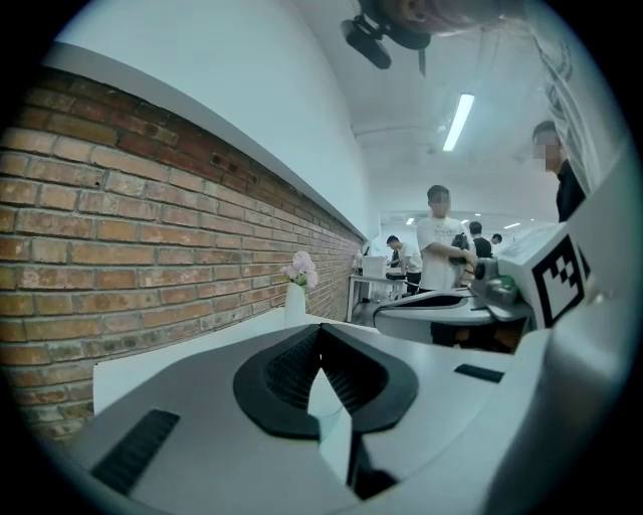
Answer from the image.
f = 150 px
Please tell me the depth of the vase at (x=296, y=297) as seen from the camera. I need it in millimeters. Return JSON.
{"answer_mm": 488}
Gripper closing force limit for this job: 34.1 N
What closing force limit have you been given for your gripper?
34.1 N
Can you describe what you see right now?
My gripper is in the foreground of a bright white room with a brick wall on the left, a white vase of pale pink flowers ahead, and several people standing farther back.
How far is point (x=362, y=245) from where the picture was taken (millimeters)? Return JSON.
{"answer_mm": 3047}
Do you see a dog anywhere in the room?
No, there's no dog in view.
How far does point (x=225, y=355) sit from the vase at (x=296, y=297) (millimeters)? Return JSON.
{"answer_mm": 436}
